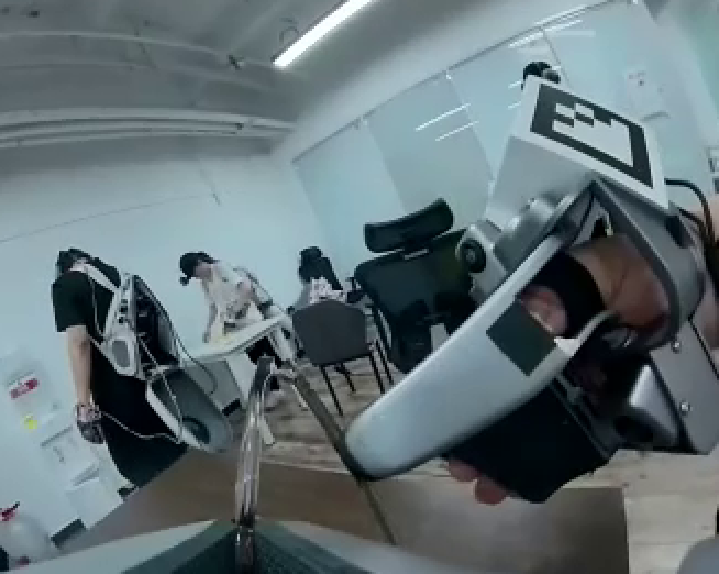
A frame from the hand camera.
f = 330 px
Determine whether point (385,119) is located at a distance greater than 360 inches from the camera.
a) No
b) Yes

a)

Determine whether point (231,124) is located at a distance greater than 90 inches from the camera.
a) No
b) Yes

b)

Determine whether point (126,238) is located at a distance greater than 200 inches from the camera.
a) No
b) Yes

a)

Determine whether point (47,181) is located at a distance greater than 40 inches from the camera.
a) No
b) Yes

b)

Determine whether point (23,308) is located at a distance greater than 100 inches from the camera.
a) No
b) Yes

a)

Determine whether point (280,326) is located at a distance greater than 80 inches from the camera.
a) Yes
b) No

a)

